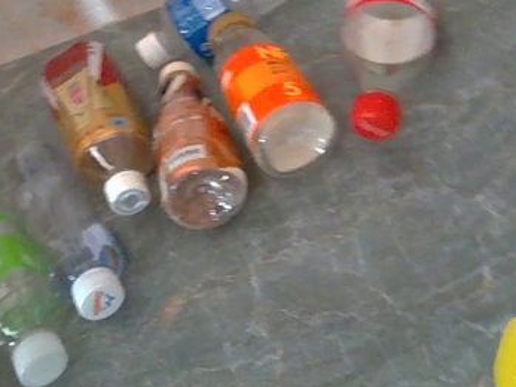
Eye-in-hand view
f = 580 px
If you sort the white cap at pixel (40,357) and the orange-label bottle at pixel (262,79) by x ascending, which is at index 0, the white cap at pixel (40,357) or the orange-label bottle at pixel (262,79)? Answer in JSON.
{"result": "the white cap"}
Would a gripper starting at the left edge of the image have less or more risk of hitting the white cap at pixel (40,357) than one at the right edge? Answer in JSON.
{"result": "more"}
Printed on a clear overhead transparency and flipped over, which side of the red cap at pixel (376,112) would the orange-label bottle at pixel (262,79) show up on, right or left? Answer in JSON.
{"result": "right"}
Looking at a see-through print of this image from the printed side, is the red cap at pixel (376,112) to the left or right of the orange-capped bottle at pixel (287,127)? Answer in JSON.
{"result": "right"}
